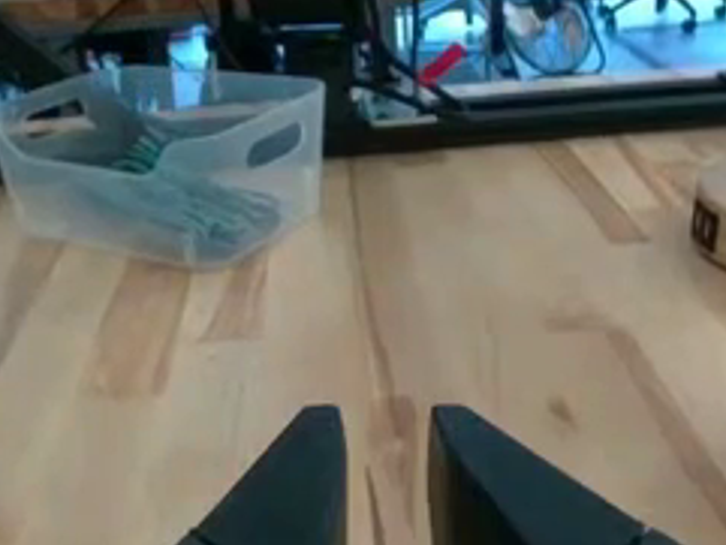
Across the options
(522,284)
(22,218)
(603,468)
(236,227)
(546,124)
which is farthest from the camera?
(546,124)

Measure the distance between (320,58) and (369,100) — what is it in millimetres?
57

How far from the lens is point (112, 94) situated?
2.308 ft

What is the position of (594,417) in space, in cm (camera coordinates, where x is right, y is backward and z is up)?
(9.5, -40.7, -5.9)

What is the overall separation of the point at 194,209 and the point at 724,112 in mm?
424

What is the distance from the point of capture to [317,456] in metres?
0.089

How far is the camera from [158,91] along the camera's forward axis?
0.710 metres

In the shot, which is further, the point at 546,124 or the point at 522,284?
the point at 546,124

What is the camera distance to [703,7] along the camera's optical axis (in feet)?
15.652

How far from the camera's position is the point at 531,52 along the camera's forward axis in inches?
147.35

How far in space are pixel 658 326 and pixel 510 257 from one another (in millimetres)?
107

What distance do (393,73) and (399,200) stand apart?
15.9 centimetres

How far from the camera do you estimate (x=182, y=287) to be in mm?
549

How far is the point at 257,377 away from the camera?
0.453 meters

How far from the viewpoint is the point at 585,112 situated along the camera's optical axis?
752mm

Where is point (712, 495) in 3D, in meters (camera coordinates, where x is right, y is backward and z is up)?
(0.126, -0.359, -0.081)

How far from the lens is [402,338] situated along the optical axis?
47.9 centimetres

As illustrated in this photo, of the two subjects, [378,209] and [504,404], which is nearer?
[504,404]

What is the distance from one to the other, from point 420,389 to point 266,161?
0.664 ft

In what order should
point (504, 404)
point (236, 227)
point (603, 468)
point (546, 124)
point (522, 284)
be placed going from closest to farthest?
1. point (603, 468)
2. point (504, 404)
3. point (522, 284)
4. point (236, 227)
5. point (546, 124)

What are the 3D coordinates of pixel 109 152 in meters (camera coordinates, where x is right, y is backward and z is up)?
(-0.184, -0.704, 0.087)

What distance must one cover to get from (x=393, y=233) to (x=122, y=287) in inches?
6.52
